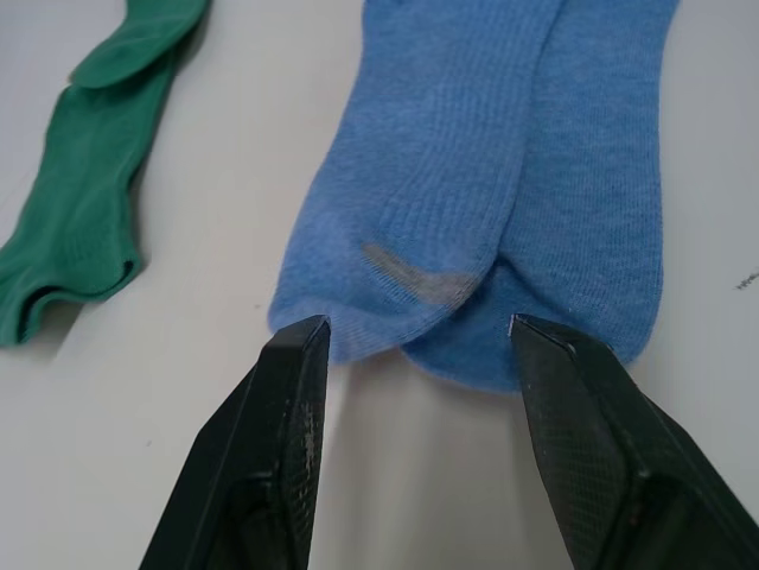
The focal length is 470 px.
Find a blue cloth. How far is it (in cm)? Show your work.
Pixel: (486, 187)
Edges: (314, 182), (659, 199)
Size in the image = √((659 - 314)² + (199 - 182)²) = 345 px
Physical size ≈ 9.9 cm
Depth = focal length × physical size / size in the image = 470 × 9.9 / 345 = 13.5 cm
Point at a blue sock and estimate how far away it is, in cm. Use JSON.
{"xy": [407, 207], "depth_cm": 12.7}
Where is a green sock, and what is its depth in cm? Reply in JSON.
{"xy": [69, 249], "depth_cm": 21.3}
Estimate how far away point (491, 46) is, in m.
0.163
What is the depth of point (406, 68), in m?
0.166
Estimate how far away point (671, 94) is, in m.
0.143
